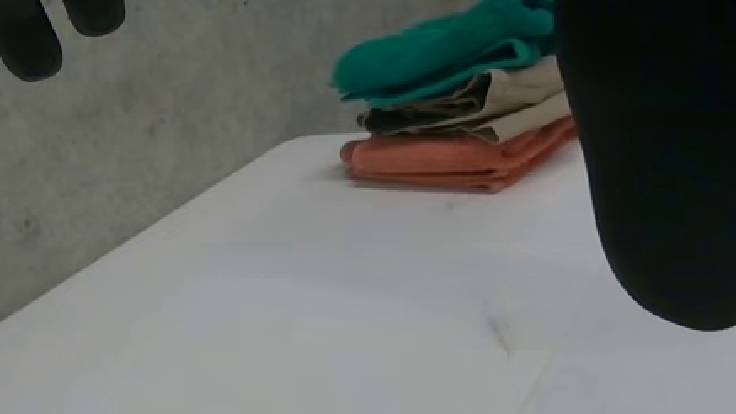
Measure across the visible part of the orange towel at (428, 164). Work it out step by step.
Physical size ≈ 20.8 cm
Opposite edges: (347, 172), (552, 152)
Apparent size = √((552 − 347)² + (172 − 152)²) = 206 px
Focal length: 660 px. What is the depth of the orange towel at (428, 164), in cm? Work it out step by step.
Distance from the camera = focal length × physical size ÷ apparent size = 660 × 20.8 ÷ 206 = 66.6 cm
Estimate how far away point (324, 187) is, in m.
0.761
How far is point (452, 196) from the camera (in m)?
0.628
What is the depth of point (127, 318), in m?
0.595
